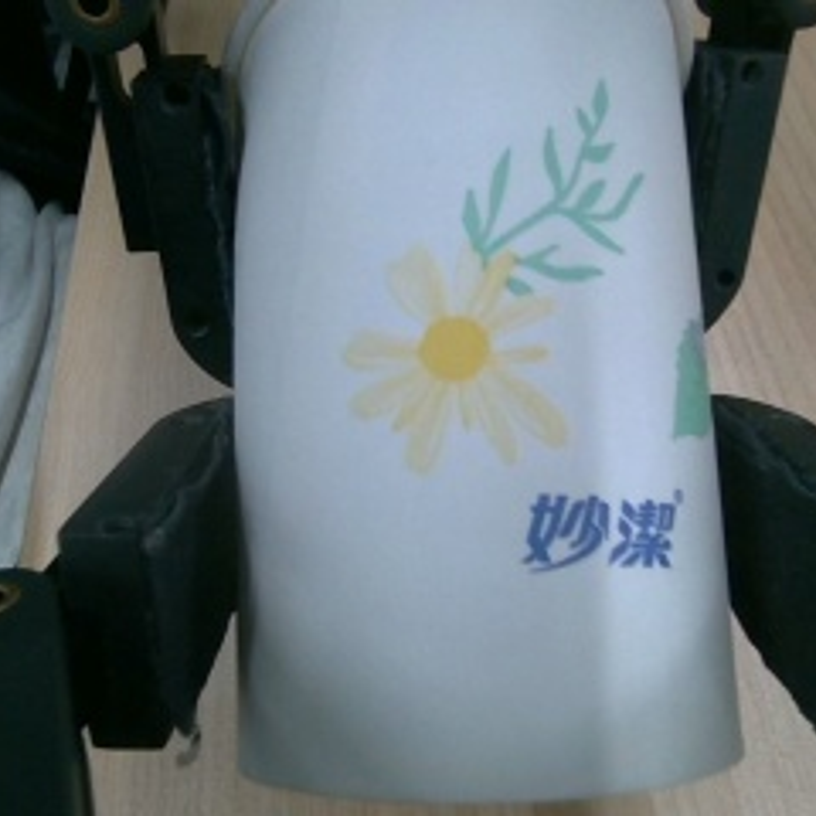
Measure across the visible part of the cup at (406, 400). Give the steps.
Physical size: about 4.7 cm
Edge pixels: (235, 403), (704, 397)
Size in pixels = sqrt((704 - 235)^2 + (403 - 397)^2) = 469 px
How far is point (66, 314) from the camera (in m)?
0.213
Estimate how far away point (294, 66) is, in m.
0.074
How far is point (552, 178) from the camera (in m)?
0.069
